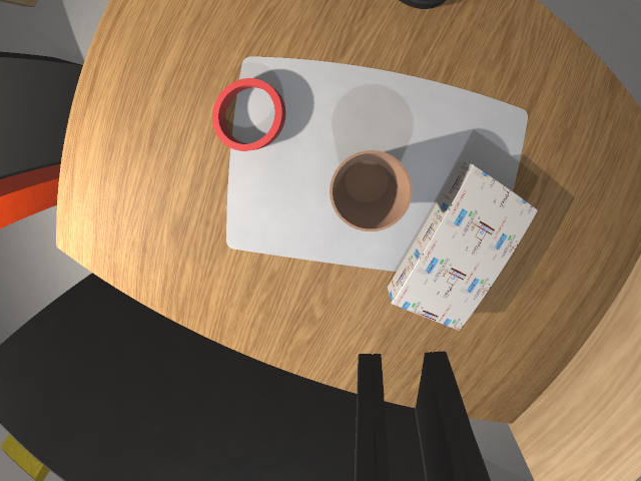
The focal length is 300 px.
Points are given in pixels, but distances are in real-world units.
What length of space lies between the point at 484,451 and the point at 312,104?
260.1cm

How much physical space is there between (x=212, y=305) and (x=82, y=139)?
380 millimetres

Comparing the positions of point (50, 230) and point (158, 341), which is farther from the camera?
point (50, 230)

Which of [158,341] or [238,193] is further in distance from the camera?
[158,341]

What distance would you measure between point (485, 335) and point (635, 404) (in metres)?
0.364

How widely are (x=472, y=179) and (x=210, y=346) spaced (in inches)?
25.82

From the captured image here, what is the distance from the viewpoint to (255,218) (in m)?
0.416

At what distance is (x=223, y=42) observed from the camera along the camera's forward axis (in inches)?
13.21

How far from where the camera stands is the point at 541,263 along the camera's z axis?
0.401 metres

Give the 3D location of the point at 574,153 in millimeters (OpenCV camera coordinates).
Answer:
(394, -139, 335)

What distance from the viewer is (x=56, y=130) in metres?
1.017

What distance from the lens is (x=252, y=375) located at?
0.643m

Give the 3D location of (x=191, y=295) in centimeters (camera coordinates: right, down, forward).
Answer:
(-21.9, 9.1, 47.1)

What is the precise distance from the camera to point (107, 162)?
0.405m

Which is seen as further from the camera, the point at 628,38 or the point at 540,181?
the point at 628,38

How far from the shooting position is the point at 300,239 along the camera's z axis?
0.421 metres

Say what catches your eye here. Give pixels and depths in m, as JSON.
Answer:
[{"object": "box", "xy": [461, 248], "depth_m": 0.354}, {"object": "cup", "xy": [371, 190], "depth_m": 0.386}]

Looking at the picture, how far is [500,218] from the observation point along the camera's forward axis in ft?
1.103
